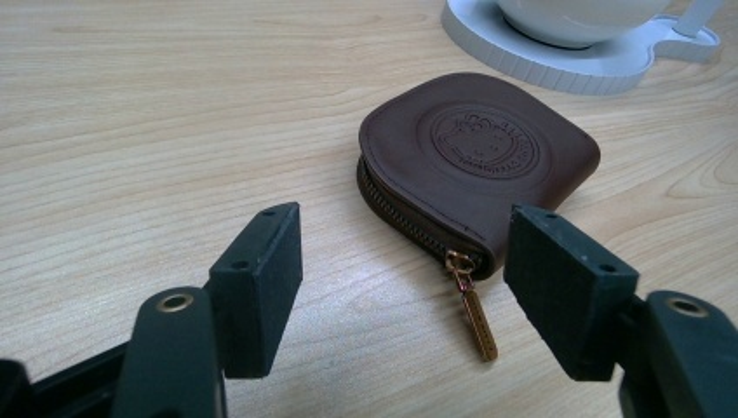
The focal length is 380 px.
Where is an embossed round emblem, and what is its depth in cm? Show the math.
Location: (483, 143)
Endpoints: (431, 124), (537, 160)
Size in the image = sqrt((537 - 431)**2 + (160 - 124)**2) = 112 px
Actual size ~ 4.9 cm
Distance from the camera = focal length * actual size / size in the image = 380 * 4.9 / 112 = 16.6 cm
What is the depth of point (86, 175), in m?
0.158
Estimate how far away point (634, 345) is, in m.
0.066
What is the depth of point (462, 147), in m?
0.164
